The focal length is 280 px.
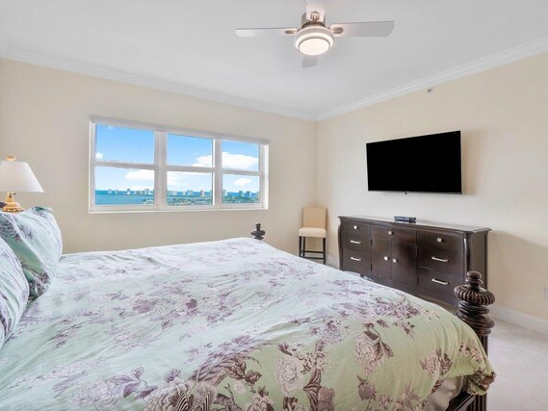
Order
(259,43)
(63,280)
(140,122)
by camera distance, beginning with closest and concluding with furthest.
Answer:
(63,280)
(259,43)
(140,122)

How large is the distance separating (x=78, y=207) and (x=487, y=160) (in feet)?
14.3

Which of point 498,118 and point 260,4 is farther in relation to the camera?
point 498,118

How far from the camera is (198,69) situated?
3.14 m

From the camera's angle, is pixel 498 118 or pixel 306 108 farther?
pixel 306 108

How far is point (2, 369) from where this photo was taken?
2.50 ft

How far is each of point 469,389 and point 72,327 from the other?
1536mm

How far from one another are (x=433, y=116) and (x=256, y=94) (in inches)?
89.5

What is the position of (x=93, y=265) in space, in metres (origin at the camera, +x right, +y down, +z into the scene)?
(-1.14, 0.38, 1.82)

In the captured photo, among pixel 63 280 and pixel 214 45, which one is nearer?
pixel 63 280

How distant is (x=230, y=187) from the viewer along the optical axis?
4.22 m

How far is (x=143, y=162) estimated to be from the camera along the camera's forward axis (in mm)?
3600

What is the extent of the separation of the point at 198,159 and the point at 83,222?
1.57 meters

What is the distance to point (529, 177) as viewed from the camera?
8.17 ft

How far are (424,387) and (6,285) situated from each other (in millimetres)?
1450

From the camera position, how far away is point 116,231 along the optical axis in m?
3.34

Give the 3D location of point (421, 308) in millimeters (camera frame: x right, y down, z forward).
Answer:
(616, 430, 1143)

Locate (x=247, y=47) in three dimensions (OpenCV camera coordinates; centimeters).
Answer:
(-25, -149, 264)

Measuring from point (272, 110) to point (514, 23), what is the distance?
2.95 metres

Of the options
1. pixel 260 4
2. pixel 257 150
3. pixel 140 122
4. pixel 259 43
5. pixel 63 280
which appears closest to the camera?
pixel 63 280

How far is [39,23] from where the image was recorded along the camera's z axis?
2368 mm

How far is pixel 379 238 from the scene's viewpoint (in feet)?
10.9

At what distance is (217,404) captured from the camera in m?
0.68
